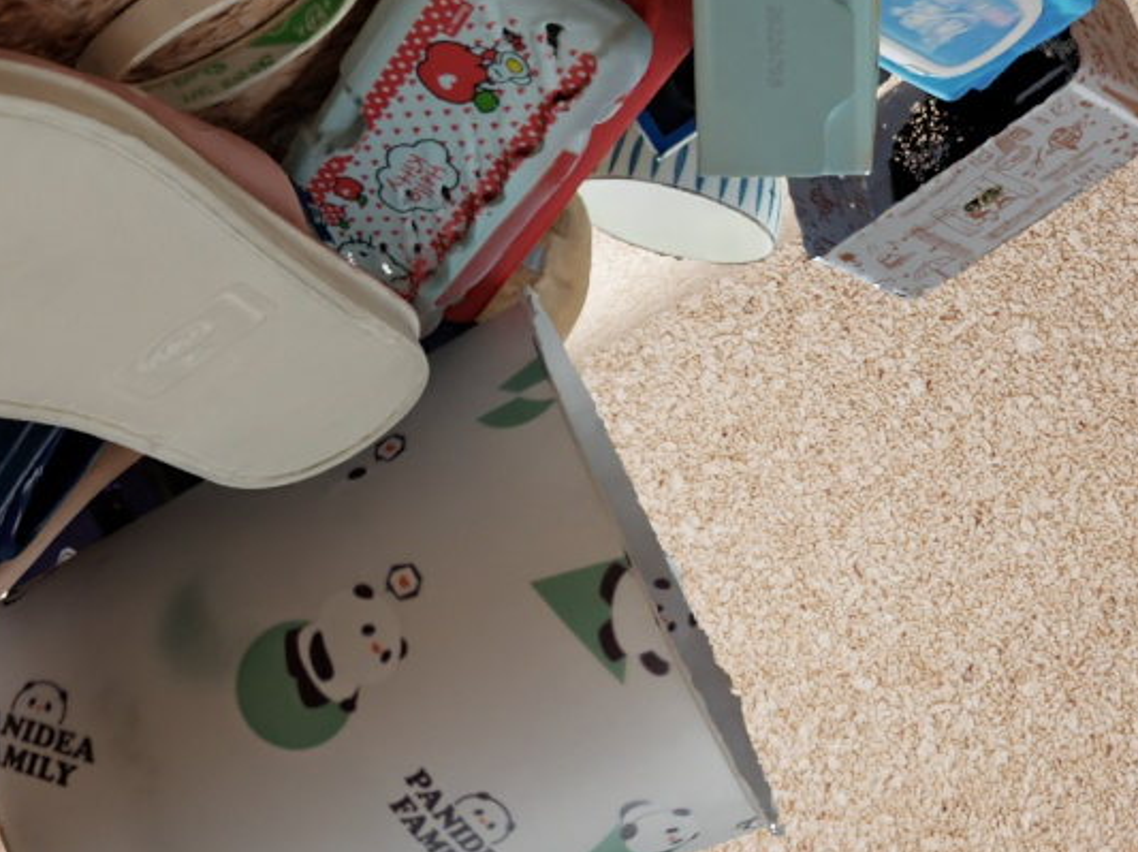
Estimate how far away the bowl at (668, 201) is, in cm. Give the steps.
Edge pixels: (595, 171), (782, 232)
Physical size ~ 10.6 cm
Size in pixels = sqrt((782 - 595)**2 + (232 - 171)**2) = 197 px
Focal length ~ 1960 px
Distance from the camera = focal length * physical size / size in pixels = 1960 * 10.6 / 197 = 105.5 cm
